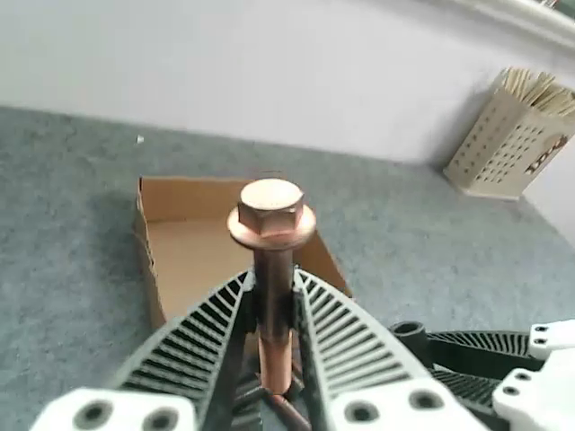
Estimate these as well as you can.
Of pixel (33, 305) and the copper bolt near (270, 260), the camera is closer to the copper bolt near (270, 260).
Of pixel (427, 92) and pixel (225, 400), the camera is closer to pixel (225, 400).
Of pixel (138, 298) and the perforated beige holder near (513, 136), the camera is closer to pixel (138, 298).
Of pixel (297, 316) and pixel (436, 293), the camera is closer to pixel (297, 316).
